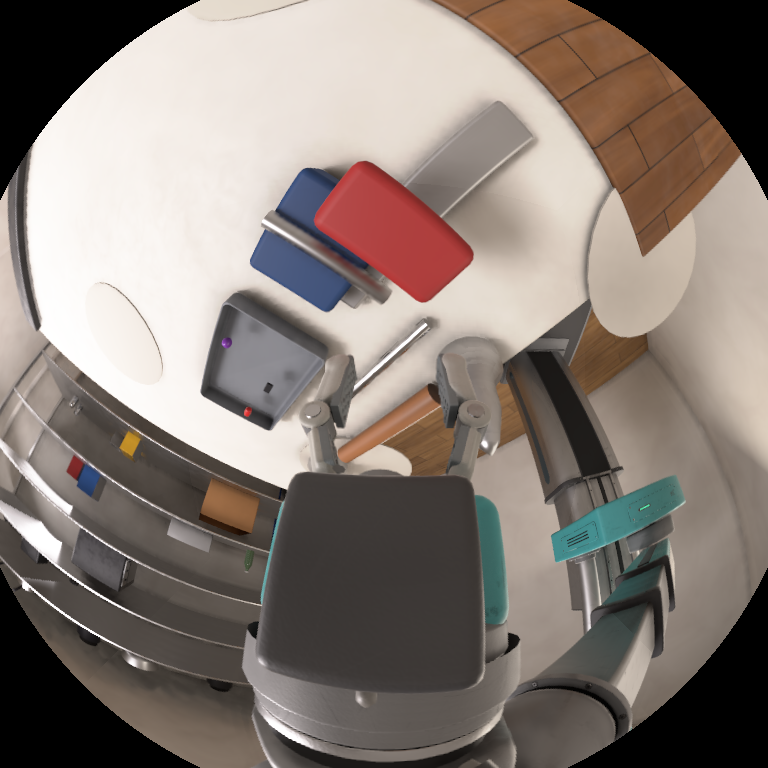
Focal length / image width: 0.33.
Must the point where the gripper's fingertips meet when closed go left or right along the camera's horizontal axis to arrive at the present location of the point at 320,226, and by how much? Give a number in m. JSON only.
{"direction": "left", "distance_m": 0.041}

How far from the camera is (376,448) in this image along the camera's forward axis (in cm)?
49.0

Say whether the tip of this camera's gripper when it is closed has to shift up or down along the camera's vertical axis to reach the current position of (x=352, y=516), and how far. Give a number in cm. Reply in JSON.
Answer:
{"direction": "down", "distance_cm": 2.2}

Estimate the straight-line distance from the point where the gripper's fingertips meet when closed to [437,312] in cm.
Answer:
19.5

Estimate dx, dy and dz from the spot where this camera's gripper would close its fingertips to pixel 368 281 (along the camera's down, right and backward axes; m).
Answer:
(-0.085, -0.019, -0.087)

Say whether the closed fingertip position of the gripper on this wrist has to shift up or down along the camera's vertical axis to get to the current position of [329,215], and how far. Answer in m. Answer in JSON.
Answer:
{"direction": "up", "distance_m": 0.088}

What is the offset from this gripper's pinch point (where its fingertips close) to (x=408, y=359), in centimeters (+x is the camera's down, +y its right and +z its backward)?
(-3.0, 2.7, -22.1)

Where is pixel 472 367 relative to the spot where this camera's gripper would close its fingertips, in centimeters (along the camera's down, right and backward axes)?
(-1.7, 9.9, -16.9)

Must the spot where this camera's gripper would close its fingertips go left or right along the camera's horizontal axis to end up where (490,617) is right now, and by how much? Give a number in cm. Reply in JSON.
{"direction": "right", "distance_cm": 1.6}

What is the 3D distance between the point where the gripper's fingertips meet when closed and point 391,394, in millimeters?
272

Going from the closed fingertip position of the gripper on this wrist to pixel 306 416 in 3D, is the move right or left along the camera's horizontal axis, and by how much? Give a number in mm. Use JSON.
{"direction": "left", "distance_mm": 35}

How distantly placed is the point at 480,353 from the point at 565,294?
0.140 metres

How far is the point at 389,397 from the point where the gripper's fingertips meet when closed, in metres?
0.277

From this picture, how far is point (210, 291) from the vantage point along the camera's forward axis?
267 millimetres

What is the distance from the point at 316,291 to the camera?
224 millimetres

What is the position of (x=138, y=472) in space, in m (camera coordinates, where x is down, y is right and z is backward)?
(0.885, -2.456, -1.613)

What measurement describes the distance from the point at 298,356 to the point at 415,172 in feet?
0.878

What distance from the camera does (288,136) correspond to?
148mm

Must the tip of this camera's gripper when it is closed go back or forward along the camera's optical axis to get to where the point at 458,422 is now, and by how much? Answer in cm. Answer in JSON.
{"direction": "back", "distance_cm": 2.6}

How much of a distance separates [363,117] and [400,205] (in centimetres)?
14.9
